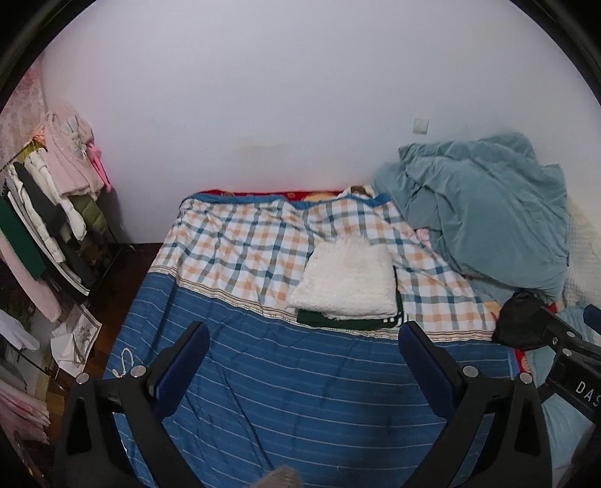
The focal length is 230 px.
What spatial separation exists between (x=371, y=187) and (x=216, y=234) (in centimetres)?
77.6

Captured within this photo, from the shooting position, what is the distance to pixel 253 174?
115.3 cm

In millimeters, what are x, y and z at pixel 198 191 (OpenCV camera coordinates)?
(-621, -372, 1232)

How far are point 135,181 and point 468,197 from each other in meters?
1.782

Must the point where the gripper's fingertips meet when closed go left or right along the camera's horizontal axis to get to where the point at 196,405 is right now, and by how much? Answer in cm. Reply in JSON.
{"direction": "left", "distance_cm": 30.2}

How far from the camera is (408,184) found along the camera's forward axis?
0.905 m

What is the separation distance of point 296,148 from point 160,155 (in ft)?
2.568

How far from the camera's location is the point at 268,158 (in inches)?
42.58

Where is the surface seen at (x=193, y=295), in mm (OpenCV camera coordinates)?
(-398, 151, 765)

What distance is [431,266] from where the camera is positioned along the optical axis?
0.782 meters

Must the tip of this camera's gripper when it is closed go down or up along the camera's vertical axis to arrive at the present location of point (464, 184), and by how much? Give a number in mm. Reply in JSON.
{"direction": "up", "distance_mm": 288}

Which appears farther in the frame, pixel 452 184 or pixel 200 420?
pixel 452 184

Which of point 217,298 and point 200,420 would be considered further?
point 217,298

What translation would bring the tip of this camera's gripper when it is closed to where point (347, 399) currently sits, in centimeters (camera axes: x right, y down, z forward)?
(11.8, 34.9, 38.5)

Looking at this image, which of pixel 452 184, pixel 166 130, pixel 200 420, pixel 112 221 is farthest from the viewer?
pixel 112 221

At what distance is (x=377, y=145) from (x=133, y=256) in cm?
192.1

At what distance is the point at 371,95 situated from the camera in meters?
0.809

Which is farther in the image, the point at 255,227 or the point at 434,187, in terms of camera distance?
the point at 255,227

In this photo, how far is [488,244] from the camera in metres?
0.618

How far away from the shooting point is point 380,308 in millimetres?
593

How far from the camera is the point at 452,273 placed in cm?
74.7

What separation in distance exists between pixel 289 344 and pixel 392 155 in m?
0.971

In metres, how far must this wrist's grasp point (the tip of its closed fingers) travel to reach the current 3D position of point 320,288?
0.516

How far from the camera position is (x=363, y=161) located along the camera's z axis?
1056mm

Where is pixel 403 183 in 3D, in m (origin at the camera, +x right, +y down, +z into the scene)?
(0.446, -0.314, 0.913)

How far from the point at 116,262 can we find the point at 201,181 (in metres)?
1.153

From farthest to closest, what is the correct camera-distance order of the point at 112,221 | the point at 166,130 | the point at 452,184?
the point at 112,221 > the point at 166,130 > the point at 452,184
